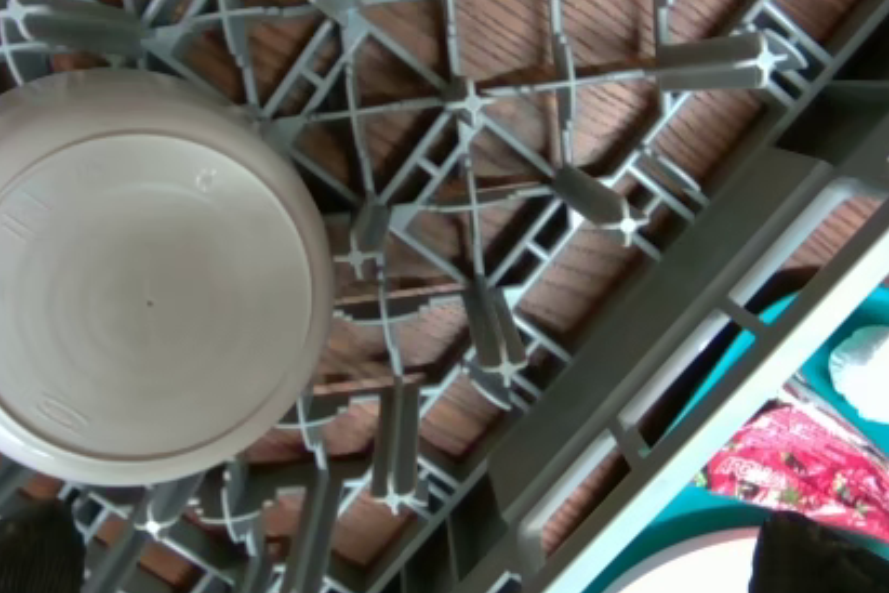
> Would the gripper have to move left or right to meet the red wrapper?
Right.
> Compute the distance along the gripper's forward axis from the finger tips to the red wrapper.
16.3 centimetres.
